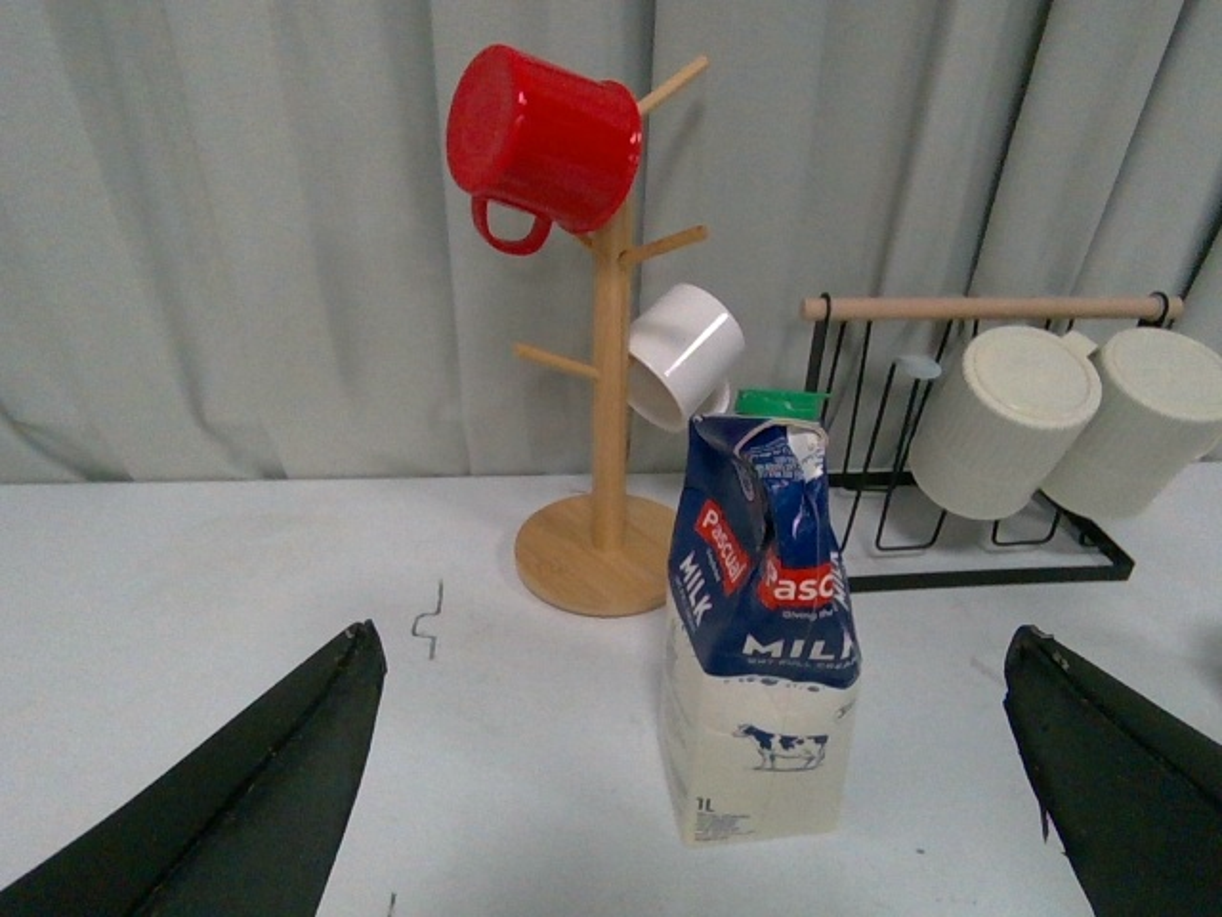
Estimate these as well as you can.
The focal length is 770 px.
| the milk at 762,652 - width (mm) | 81 |
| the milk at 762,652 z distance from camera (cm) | 28.8 |
